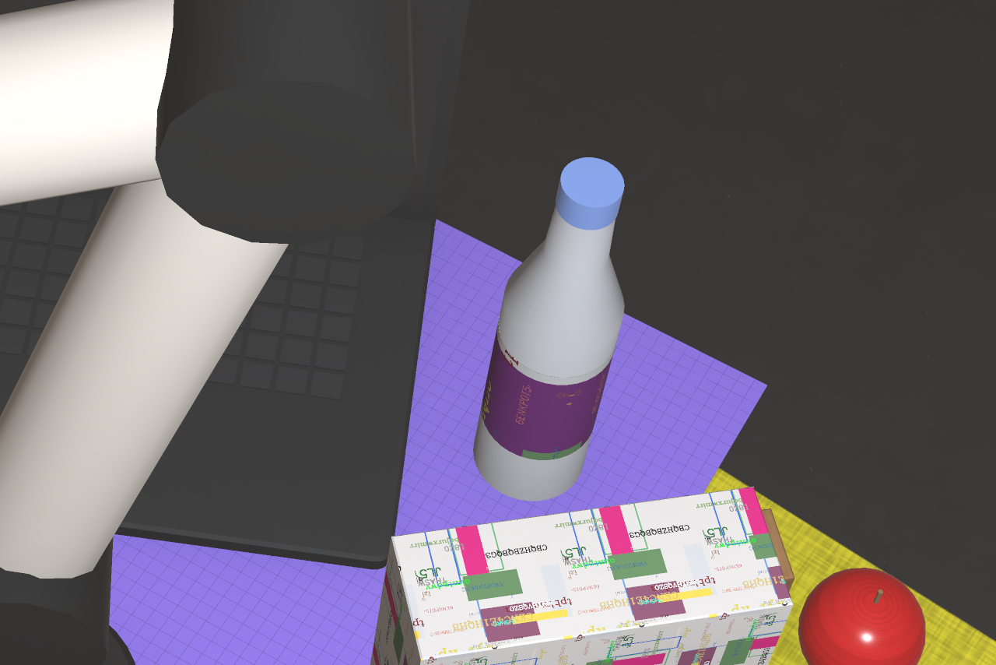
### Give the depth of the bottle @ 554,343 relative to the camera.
1.23 metres

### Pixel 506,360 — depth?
1.27 metres

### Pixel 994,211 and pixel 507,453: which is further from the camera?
pixel 994,211

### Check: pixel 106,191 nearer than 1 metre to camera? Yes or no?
no

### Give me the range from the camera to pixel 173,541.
1.30 metres

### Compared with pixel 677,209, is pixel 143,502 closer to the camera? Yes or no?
yes

